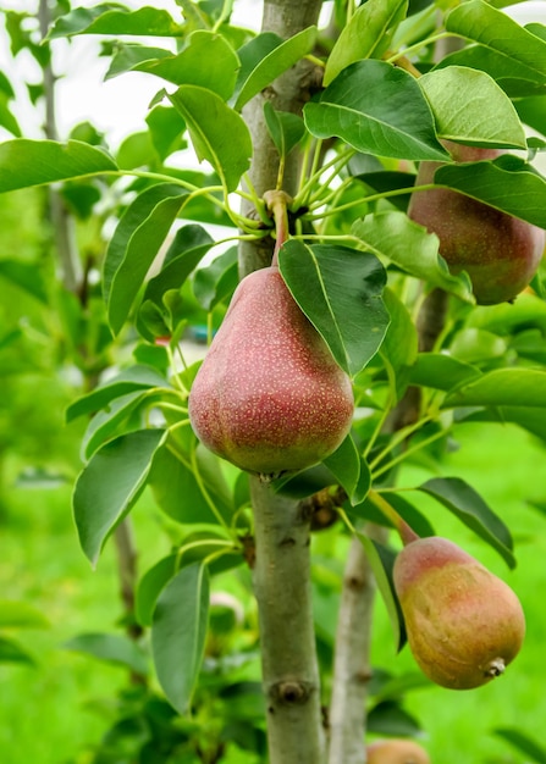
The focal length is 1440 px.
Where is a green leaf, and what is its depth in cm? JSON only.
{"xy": [181, 634], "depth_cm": 75.9}
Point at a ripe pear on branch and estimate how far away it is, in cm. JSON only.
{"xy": [270, 380], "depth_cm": 58.7}
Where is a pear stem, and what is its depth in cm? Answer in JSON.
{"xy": [279, 217], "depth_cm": 64.1}
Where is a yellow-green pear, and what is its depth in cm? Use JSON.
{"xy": [456, 614], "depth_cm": 67.9}
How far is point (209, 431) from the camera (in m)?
0.60
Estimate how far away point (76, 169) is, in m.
0.66
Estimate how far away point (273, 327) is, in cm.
60.3
